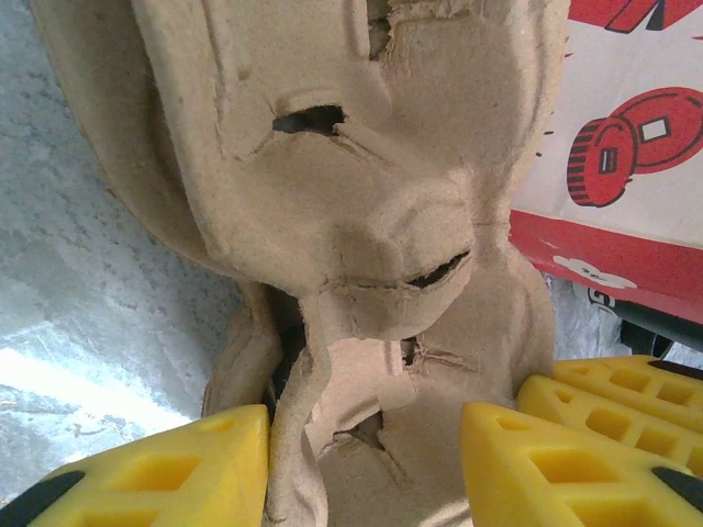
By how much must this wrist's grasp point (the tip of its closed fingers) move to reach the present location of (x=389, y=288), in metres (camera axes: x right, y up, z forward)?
(0.006, 0.030, 0.003)

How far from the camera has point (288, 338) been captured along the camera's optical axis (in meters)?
0.102

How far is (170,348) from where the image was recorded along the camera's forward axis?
0.137 metres

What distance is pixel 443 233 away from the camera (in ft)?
0.329

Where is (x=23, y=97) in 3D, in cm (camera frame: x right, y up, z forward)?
(-7.6, 3.8, 9.7)

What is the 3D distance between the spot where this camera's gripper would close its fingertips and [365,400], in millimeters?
73

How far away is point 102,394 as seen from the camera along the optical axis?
127 mm

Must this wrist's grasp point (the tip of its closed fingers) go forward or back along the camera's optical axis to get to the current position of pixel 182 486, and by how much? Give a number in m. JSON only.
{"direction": "back", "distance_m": 0.033}

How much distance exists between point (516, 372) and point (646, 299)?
71 millimetres

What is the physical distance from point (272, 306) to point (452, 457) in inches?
3.74

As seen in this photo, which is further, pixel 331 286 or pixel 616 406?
pixel 616 406

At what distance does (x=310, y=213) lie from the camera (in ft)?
0.307

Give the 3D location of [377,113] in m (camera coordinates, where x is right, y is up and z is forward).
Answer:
(0.006, 0.042, 0.119)

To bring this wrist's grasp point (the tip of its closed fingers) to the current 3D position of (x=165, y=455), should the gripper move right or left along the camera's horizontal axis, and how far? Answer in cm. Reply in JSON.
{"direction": "left", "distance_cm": 3.3}

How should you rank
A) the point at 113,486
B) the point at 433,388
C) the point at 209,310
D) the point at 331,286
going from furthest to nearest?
the point at 433,388, the point at 209,310, the point at 331,286, the point at 113,486

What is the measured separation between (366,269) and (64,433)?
0.103 meters

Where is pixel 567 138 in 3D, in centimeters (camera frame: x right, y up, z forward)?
(8.2, 4.9, 16.7)

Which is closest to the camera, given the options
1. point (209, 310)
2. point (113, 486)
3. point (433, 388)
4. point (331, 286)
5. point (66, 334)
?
point (113, 486)

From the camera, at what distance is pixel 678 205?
142 millimetres

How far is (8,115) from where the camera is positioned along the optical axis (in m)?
0.096

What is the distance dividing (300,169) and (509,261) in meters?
0.069

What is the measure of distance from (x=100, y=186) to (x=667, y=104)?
0.181 m

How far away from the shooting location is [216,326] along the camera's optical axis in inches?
5.72

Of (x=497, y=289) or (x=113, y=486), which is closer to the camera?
(x=113, y=486)

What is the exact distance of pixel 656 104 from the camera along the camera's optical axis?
5.88 inches

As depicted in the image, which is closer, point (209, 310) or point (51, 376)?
point (51, 376)

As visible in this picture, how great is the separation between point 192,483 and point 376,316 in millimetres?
52
